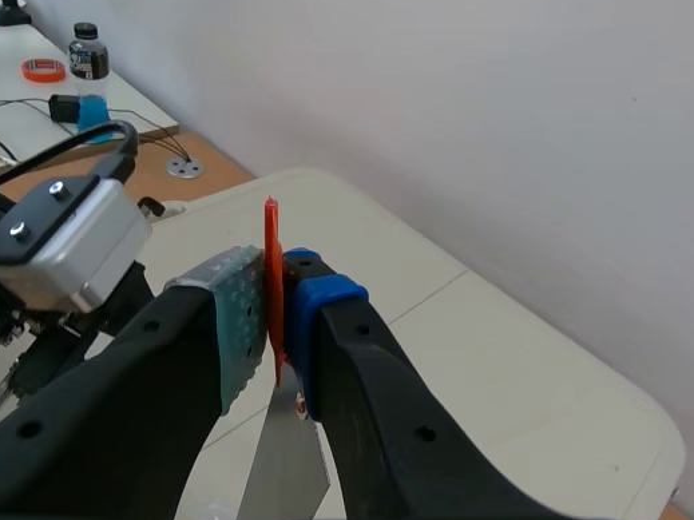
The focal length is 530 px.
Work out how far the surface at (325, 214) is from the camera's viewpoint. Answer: 666 mm.
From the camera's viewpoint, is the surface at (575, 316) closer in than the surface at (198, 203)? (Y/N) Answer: N.
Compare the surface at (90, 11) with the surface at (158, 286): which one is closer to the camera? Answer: The surface at (158, 286).
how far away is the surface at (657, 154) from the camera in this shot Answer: 579 mm.
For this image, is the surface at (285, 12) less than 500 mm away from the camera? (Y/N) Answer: N.
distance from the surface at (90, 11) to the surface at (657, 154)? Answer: 1317 mm.
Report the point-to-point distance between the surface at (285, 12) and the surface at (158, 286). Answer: 559 mm.
